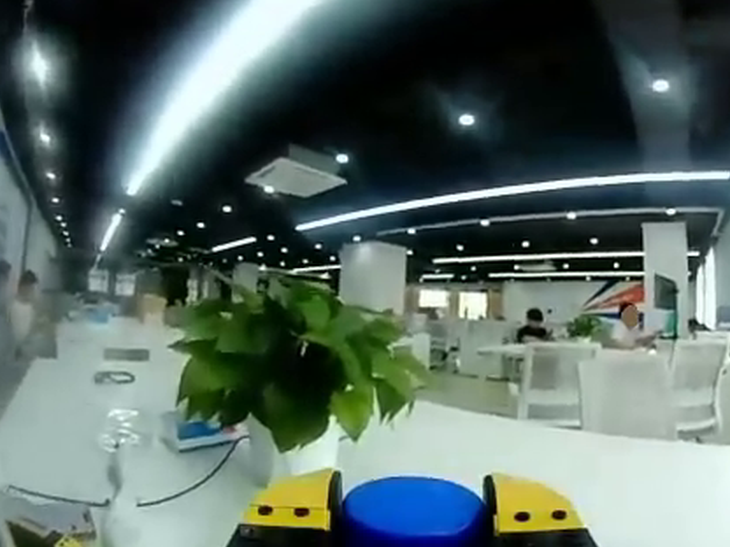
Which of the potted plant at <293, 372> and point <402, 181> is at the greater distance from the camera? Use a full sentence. Given the potted plant at <293, 372> and point <402, 181>, the farther one from the lens is point <402, 181>.
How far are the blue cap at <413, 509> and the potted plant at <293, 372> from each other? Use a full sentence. From the blue cap at <413, 509> to the potted plant at <293, 372> it is 0.381 m.
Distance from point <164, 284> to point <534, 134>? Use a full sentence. Point <164, 284> lies at a distance from point <534, 134> of about 5.244 m.
